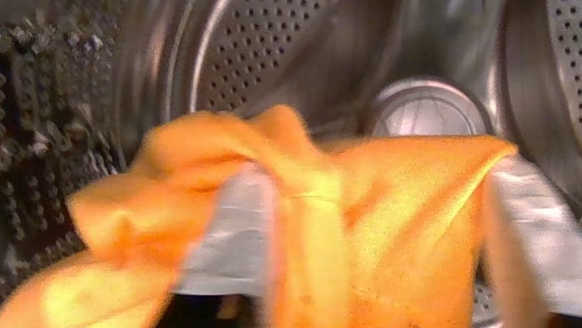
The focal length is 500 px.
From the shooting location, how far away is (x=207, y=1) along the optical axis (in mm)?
469

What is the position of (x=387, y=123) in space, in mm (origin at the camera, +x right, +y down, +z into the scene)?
(89, -37, 462)

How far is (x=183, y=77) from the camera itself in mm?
485

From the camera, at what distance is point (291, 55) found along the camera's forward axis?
494 millimetres

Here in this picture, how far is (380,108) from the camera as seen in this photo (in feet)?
1.527

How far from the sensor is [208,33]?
0.483 metres

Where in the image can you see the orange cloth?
[381, 262]

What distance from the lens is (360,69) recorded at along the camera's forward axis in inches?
18.58

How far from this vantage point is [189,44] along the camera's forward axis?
47.9 cm

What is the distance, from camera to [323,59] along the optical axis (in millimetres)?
487
